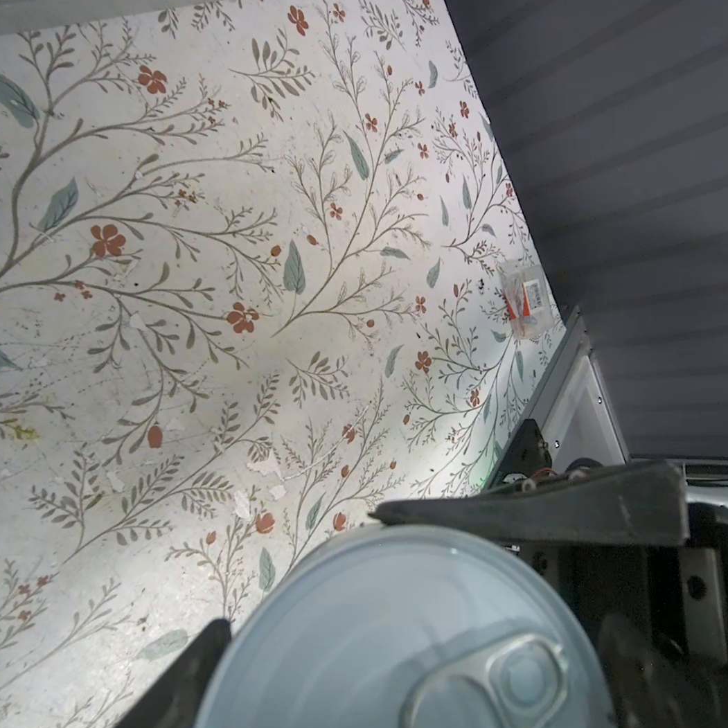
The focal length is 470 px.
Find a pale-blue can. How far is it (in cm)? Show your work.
Location: (359, 680)
Opposite edges: (222, 658), (597, 658)
Size in the image = 597 - 222 = 375 px
Actual size ≈ 6.5 cm
Depth = focal length * actual size / size in the image = 470 * 6.5 / 375 = 8.1 cm
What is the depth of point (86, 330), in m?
0.222
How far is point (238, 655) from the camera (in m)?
0.075
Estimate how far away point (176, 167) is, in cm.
25.8
